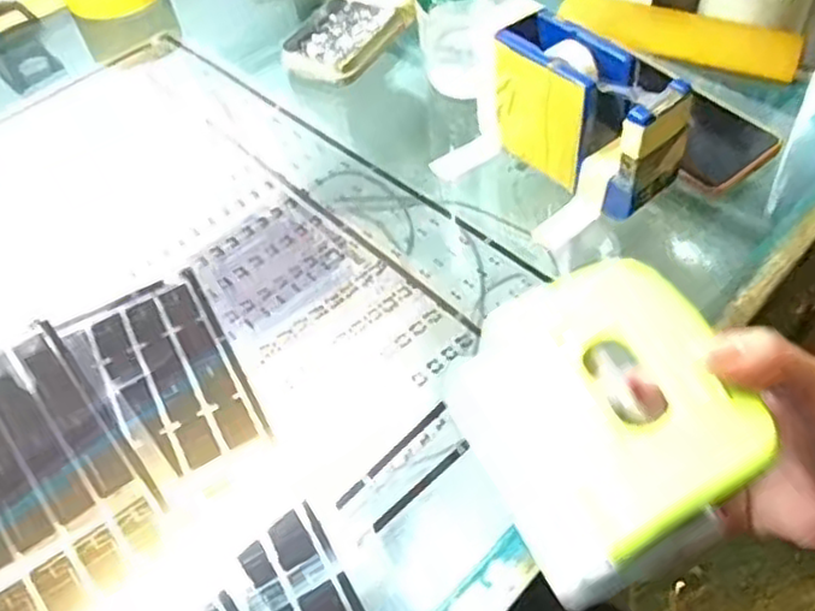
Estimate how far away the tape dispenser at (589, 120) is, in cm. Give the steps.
Opposite edges: (494, 68), (679, 168)
Physical size ≈ 12.8 cm
Apparent size = √((679 − 494)² + (168 − 68)²) = 210 px
Focal length ≈ 750 px
Depth = focal length × physical size / apparent size = 750 × 12.8 / 210 = 45.7 cm
